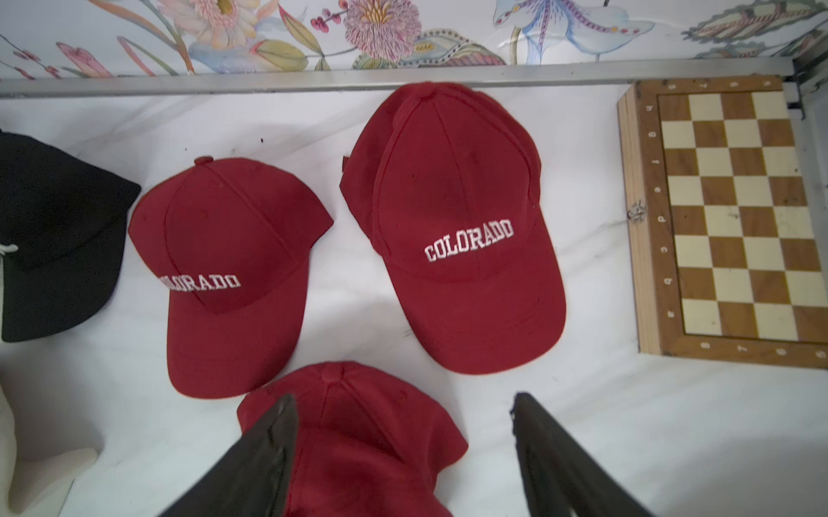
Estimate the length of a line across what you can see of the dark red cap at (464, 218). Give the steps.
True size ≈ 25.4 cm
Endpoints: (397, 90), (536, 357)
Apparent size = √((536 − 397)² + (357 − 90)²) = 301 px
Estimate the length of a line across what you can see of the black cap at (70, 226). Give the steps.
True size ≈ 18.0 cm
Endpoints: (70, 155), (70, 328)
Apparent size = 328 − 155 = 173 px
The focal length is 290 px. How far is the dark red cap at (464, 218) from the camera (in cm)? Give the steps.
Distance from the camera = focal length × true size ÷ apparent size = 290 × 25.4 ÷ 301 = 24.5 cm
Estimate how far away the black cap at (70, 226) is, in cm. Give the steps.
Distance from the camera = focal length × true size ÷ apparent size = 290 × 18.0 ÷ 173 = 30.2 cm
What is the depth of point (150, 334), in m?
0.332
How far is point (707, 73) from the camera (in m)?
0.315
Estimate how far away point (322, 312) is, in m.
0.309
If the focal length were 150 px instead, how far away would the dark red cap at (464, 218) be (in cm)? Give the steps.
Distance from the camera = focal length × true size ÷ apparent size = 150 × 25.4 ÷ 301 = 12.7 cm
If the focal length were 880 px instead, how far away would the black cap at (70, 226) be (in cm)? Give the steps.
Distance from the camera = focal length × true size ÷ apparent size = 880 × 18.0 ÷ 173 = 91.6 cm
